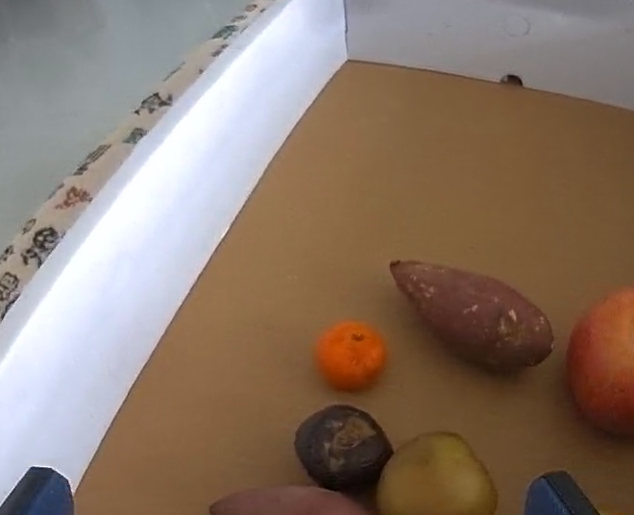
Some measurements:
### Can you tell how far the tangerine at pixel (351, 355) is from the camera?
0.273 m

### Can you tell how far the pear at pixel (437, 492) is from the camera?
0.206 m

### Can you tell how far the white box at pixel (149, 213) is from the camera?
0.279 m

